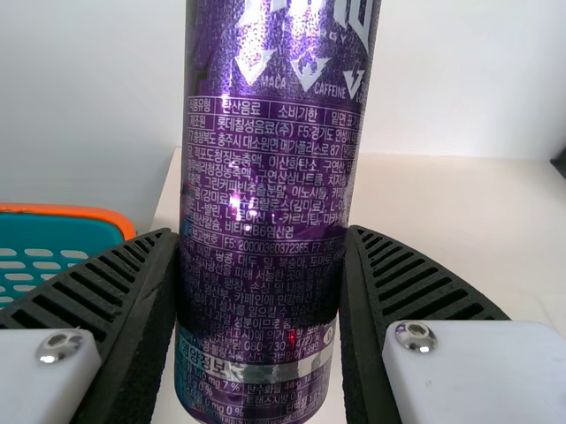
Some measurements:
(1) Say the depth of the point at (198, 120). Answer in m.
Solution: approx. 0.093 m
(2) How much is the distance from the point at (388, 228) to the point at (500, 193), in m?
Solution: approx. 0.159 m
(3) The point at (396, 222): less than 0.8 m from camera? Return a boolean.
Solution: true
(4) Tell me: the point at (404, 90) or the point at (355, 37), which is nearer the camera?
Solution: the point at (355, 37)
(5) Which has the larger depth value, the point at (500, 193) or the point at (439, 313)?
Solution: the point at (500, 193)
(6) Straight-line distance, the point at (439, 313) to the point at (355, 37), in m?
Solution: approx. 0.071 m
